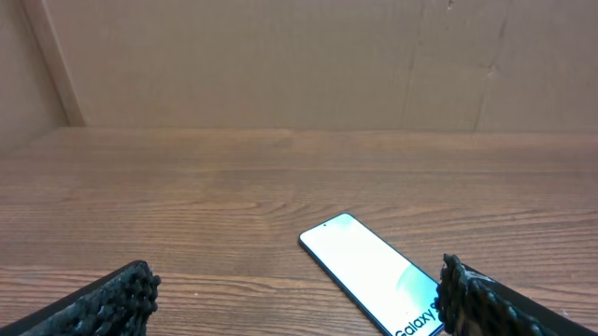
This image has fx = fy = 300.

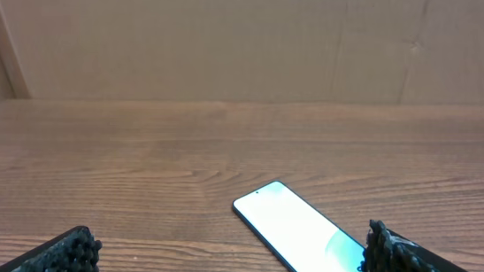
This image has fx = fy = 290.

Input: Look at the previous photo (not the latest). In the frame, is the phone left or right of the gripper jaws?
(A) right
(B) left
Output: A
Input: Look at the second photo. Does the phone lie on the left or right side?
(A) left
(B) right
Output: B
